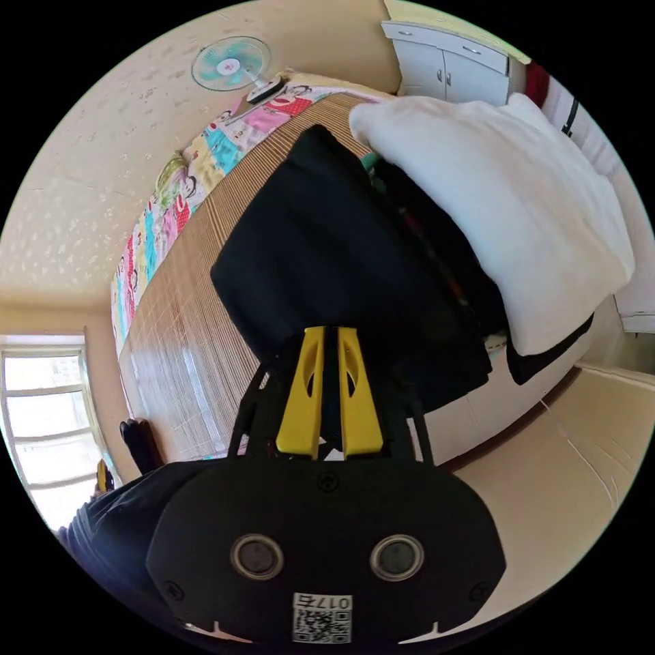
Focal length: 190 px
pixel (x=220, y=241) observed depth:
41.1 centimetres.
